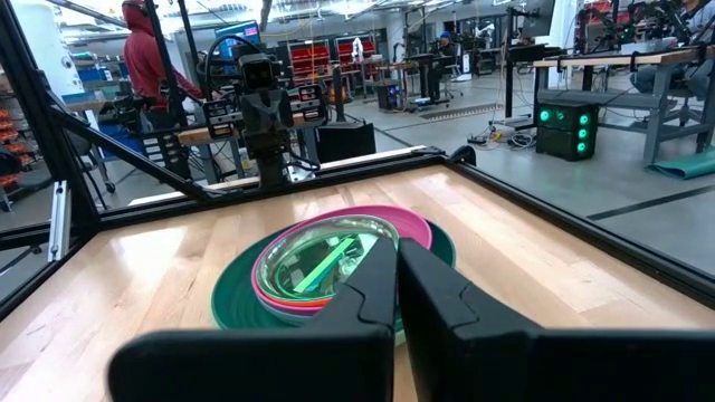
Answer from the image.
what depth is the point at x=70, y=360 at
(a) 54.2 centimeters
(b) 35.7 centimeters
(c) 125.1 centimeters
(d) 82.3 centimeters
(b) 35.7 centimeters
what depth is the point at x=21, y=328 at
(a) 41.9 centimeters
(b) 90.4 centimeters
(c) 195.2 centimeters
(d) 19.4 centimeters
(a) 41.9 centimeters
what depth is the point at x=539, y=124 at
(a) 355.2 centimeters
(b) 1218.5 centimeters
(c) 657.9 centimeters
(a) 355.2 centimeters
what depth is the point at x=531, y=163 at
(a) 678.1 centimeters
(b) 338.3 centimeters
(b) 338.3 centimeters
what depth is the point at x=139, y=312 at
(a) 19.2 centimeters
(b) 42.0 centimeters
(b) 42.0 centimeters
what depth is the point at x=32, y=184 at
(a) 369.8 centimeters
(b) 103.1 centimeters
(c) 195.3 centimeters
(a) 369.8 centimeters
